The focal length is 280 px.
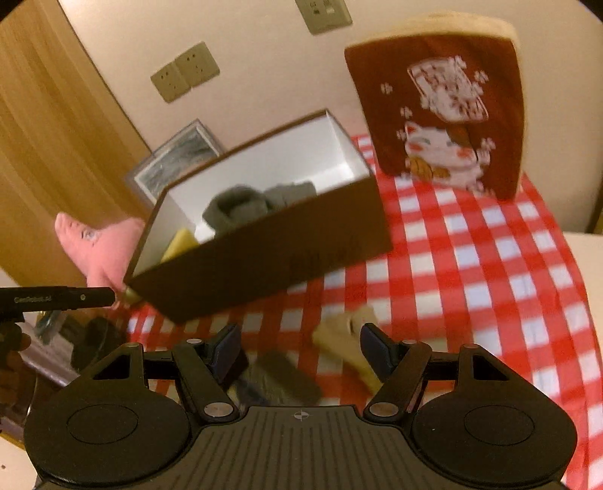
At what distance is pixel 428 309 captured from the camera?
0.273 meters

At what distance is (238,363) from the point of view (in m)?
0.321

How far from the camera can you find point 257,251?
31.3cm

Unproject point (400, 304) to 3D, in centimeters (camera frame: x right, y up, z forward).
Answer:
(10.7, -4.8, 29.2)

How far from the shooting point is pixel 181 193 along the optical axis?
509 mm

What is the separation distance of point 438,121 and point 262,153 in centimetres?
30.2

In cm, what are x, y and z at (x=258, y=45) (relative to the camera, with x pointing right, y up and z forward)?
(-8.8, 43.6, 44.5)

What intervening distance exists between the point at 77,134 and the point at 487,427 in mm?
764

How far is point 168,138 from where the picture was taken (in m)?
0.641

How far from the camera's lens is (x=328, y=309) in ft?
1.068

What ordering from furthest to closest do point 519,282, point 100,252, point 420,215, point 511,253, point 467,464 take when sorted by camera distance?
point 100,252
point 420,215
point 511,253
point 519,282
point 467,464

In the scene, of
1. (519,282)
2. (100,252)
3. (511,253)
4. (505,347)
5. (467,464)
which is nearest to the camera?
(467,464)

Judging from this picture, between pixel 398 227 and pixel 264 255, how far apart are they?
181 millimetres

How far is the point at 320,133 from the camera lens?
45.8cm

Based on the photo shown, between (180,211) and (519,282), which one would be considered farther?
(180,211)

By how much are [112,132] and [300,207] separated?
61.6 centimetres

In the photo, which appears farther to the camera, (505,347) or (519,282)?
(519,282)

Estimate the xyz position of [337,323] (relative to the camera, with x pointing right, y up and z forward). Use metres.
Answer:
(0.036, -0.065, 0.285)

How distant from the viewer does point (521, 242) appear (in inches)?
10.35

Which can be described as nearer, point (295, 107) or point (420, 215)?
point (420, 215)

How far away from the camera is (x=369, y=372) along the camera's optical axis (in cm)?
24.0

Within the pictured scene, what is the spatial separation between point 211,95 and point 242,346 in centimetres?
54.5

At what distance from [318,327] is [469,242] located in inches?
8.14
